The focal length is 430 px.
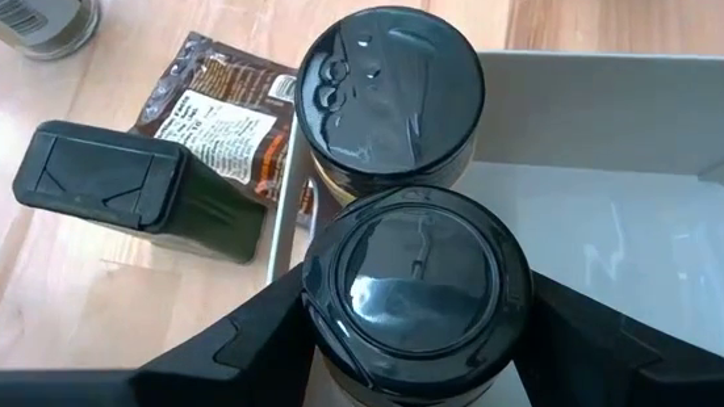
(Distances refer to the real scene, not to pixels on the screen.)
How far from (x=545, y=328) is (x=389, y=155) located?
0.046 meters

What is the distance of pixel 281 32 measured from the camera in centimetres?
24.2

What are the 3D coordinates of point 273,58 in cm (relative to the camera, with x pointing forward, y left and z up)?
(23.8, 4.9, 8.1)

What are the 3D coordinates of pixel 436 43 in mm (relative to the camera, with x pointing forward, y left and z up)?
(98, -17, 37)

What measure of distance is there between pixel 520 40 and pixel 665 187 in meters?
0.101

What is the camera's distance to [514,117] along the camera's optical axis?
165 millimetres

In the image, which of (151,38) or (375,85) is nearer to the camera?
(375,85)

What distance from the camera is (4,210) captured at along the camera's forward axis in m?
0.231

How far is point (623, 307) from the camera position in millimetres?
183

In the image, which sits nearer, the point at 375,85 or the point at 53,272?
the point at 375,85

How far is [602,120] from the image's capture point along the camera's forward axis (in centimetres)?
15.9

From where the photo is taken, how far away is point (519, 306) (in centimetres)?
7.6

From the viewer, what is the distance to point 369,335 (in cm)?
7.4

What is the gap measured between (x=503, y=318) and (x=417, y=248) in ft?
0.065

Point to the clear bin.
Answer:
(677, 219)

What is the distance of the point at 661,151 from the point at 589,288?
0.213 ft

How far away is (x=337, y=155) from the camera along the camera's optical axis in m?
0.093

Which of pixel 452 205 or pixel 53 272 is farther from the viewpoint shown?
pixel 53 272
